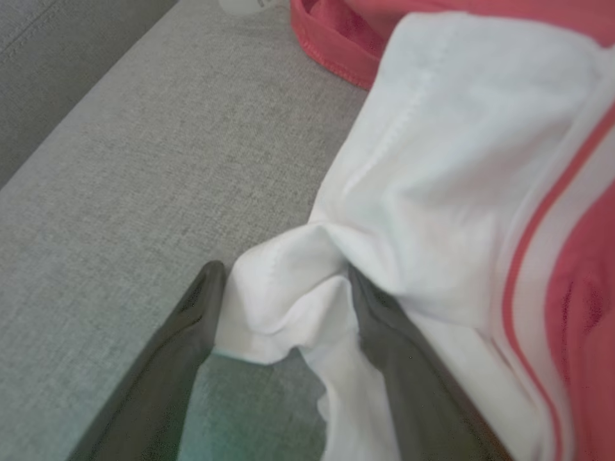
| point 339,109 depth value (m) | 0.14 |
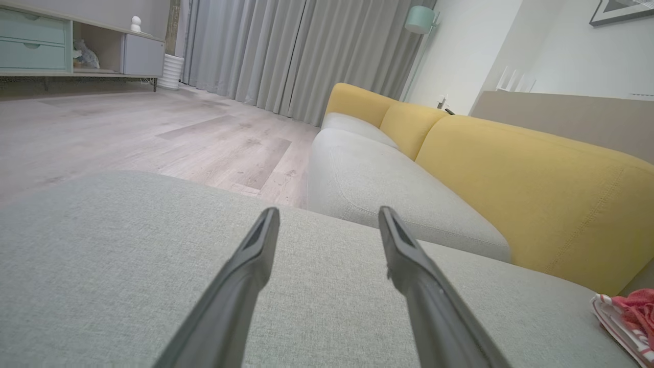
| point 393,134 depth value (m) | 2.19 |
